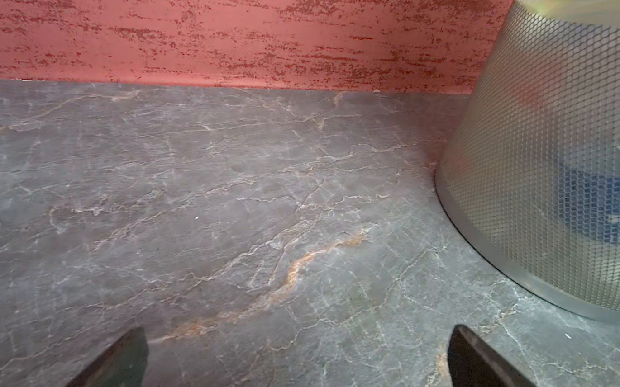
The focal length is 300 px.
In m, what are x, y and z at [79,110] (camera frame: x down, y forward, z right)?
(-0.086, 0.318, -0.253)

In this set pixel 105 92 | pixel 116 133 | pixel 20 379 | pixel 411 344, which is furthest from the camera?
pixel 105 92

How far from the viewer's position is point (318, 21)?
404 mm

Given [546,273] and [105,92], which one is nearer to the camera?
[546,273]

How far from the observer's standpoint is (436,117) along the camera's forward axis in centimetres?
44.5

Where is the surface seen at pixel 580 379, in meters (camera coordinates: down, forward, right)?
(0.116, 0.222, 0.181)

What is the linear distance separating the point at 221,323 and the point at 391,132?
0.971 ft

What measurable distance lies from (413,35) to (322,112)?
0.193m

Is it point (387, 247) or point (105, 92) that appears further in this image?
point (105, 92)

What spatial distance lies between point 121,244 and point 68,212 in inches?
2.19

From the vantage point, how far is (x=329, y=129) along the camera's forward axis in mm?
378

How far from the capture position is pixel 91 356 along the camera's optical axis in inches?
6.92

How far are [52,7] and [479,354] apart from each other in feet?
1.558

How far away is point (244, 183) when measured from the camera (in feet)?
0.950

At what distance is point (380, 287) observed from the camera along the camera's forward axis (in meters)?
0.242

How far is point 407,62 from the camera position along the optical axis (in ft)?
1.584

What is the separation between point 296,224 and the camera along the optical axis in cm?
26.7

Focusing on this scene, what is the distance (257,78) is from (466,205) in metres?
0.320

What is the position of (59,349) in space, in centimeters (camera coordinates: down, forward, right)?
(8.3, 17.5, -14.4)

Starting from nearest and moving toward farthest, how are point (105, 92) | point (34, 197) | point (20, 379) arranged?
point (20, 379) < point (34, 197) < point (105, 92)

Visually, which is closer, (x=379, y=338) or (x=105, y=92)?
(x=379, y=338)

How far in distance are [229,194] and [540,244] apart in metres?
0.254

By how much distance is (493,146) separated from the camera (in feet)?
0.829
